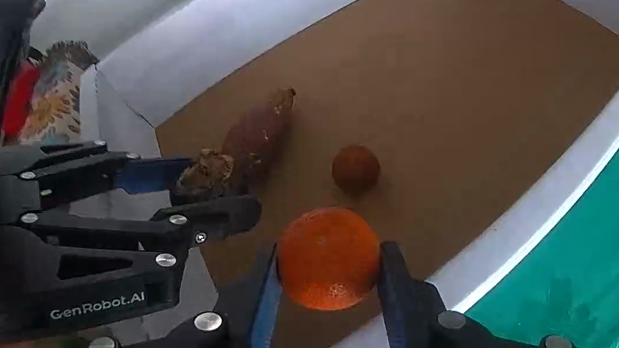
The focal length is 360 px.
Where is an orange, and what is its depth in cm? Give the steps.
Location: (329, 251)
Opposite edges: (328, 207), (328, 310)
Size in pixels = 310 - 207 = 103 px
True size ≈ 3.3 cm
Depth = focal length × true size / size in pixels = 360 × 3.3 / 103 = 11.5 cm
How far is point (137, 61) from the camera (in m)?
0.30
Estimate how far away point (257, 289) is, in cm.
9.2
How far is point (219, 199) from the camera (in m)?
0.15
